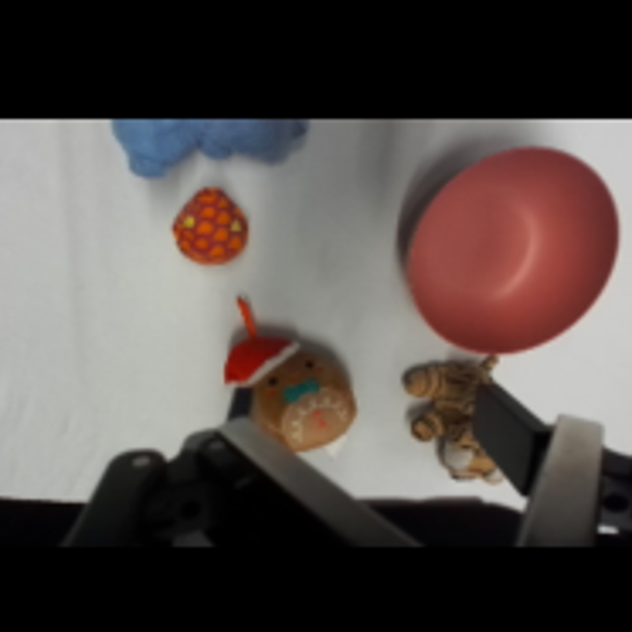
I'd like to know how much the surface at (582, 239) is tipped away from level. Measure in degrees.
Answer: about 62 deg
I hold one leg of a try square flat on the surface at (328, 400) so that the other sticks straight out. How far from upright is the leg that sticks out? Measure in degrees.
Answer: about 27 deg
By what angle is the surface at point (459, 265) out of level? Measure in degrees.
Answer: about 4 deg
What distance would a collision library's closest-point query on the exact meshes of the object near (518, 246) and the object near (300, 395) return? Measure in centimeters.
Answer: about 9 cm
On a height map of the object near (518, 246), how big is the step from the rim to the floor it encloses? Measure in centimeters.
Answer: about 5 cm
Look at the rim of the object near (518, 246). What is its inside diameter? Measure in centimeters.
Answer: about 16 cm
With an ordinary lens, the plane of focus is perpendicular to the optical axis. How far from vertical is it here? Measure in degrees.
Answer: about 74 deg
